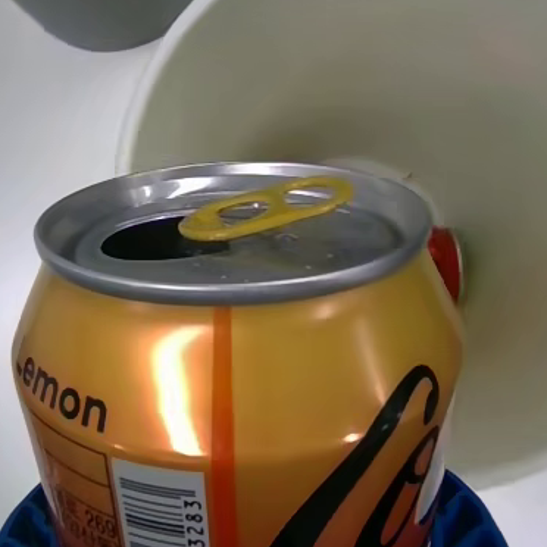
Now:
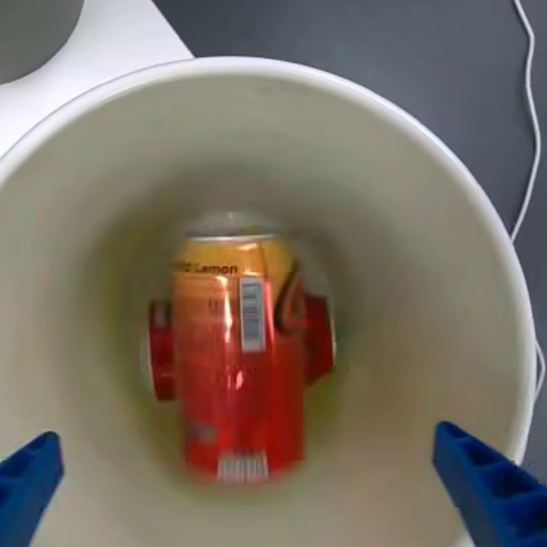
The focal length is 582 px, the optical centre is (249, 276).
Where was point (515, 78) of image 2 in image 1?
out of view
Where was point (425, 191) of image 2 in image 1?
out of view
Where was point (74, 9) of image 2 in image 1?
out of view
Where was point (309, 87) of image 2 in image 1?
out of view
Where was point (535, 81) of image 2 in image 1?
out of view
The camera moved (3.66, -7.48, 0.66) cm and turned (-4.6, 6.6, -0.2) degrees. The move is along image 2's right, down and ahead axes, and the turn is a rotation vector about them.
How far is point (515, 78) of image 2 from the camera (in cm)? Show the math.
Match in image 1: out of view, so can't triangulate
Estimated depth ≈ 80.3 cm
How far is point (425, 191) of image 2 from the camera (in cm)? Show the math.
Match in image 1: out of view, so can't triangulate
Estimated depth ≈ 22.6 cm
